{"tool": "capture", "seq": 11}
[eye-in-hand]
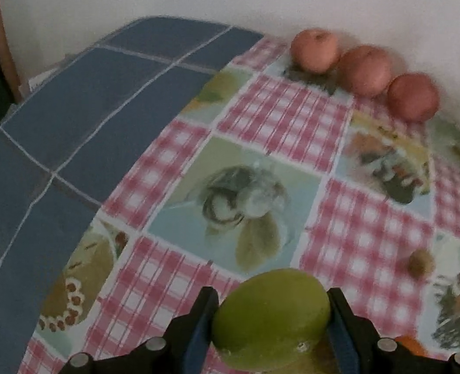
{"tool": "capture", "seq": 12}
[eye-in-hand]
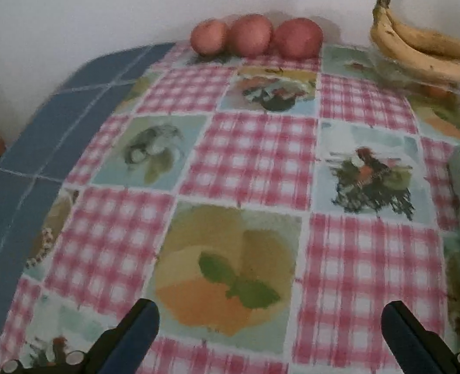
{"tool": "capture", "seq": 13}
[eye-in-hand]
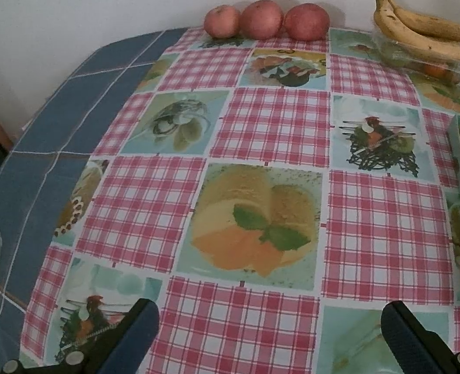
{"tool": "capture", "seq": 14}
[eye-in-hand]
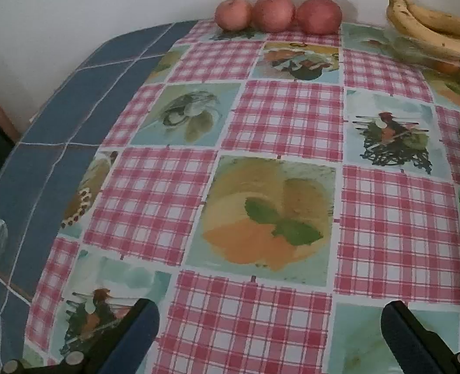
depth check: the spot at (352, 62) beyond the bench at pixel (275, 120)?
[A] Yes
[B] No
A
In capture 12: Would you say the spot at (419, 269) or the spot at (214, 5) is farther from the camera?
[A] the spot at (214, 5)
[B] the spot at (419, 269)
A
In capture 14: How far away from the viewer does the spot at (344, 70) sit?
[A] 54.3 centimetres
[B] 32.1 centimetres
B
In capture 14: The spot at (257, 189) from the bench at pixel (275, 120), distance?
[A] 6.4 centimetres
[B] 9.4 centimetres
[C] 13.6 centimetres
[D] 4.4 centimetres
B
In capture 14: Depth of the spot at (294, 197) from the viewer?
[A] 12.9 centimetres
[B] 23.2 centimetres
B
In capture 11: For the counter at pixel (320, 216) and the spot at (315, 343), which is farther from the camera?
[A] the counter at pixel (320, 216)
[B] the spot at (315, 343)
A
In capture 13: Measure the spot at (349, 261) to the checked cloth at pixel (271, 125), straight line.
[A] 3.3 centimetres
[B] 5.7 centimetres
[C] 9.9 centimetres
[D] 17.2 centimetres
D
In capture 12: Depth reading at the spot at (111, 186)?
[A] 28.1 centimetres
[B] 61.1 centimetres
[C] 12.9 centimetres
A
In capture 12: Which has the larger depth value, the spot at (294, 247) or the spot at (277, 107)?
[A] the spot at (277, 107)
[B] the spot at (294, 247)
A
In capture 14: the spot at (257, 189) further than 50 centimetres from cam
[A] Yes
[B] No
B
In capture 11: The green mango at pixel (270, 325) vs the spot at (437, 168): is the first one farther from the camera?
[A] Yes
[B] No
B
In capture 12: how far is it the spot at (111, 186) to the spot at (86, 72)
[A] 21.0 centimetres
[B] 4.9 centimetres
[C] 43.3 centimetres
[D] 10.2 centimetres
C
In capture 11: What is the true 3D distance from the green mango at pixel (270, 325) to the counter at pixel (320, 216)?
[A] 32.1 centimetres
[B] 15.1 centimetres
B
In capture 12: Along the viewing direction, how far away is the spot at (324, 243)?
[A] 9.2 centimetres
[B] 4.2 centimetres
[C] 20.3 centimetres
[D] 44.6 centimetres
C
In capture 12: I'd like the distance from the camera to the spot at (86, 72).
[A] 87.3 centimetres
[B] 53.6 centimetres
B
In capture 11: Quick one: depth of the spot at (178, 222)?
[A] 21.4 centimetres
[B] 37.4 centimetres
A
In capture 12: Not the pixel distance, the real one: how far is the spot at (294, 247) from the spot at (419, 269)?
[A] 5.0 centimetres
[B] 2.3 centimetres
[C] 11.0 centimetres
C
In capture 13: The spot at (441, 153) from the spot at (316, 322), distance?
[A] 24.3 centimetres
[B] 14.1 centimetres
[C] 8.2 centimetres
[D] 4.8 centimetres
A
